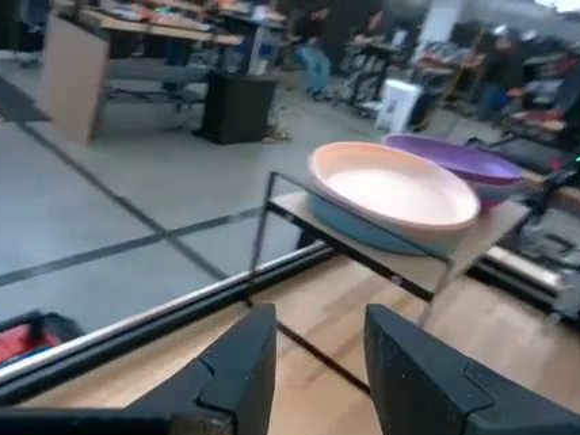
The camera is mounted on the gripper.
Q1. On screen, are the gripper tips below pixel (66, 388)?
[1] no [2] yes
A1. [1] no

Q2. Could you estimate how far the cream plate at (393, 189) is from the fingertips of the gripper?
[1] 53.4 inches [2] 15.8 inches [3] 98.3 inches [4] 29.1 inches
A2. [2] 15.8 inches

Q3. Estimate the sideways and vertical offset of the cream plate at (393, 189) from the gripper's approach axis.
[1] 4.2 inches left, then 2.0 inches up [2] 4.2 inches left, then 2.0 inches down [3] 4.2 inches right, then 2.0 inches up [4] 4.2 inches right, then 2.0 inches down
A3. [4] 4.2 inches right, then 2.0 inches down

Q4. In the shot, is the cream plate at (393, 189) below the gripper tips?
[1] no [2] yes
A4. [1] no

